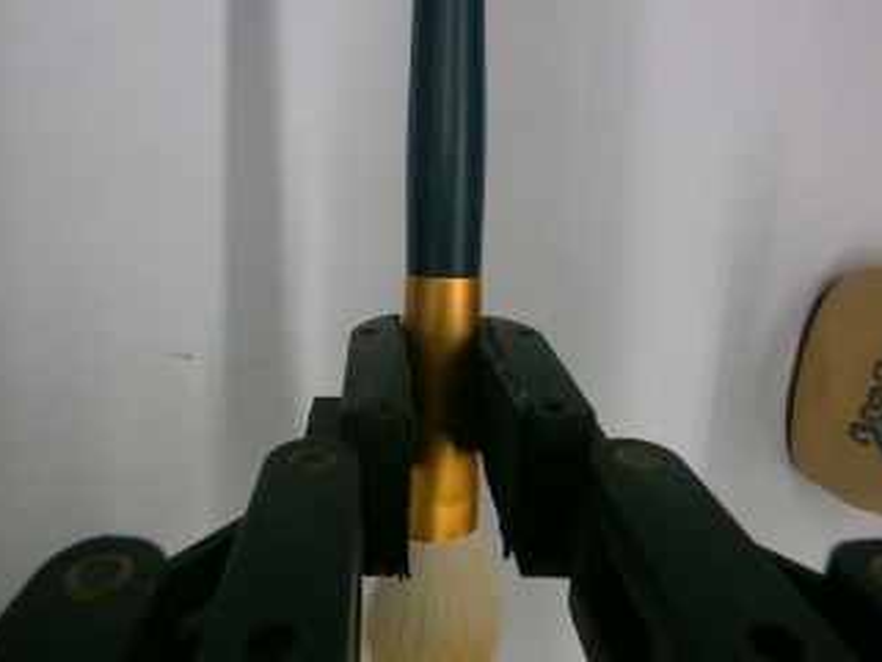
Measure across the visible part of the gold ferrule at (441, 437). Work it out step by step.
Real size ≈ 3.8 cm
Edge pixels: (441, 279), (441, 539)
Size in pixels = 539 − 279 = 260 px
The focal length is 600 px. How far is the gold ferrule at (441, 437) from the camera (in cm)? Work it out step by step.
Distance from the camera = focal length × real size / size in pixels = 600 × 3.8 / 260 = 8.8 cm
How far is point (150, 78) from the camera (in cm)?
13.9
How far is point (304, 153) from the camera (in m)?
0.151
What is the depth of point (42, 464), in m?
0.148
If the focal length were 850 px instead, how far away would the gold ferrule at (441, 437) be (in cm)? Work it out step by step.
Distance from the camera = focal length × real size / size in pixels = 850 × 3.8 / 260 = 12.4 cm
